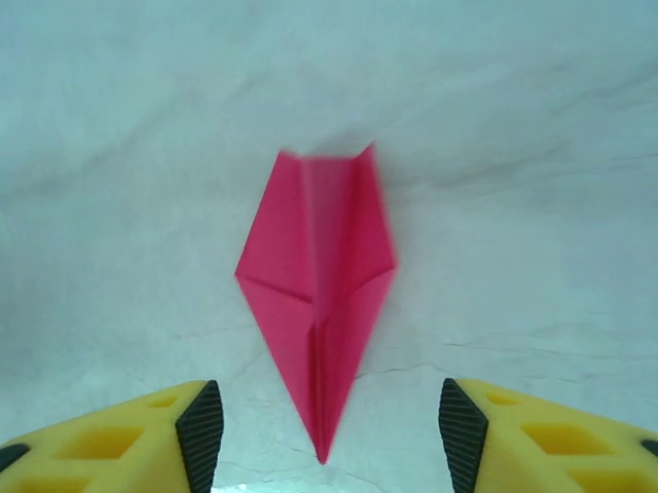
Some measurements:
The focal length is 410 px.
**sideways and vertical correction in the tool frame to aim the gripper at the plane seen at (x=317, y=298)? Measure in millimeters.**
7 to the left, 77 down

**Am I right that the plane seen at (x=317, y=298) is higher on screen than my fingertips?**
yes

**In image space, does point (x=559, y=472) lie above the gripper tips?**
no

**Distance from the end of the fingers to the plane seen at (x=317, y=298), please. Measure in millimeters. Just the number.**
177

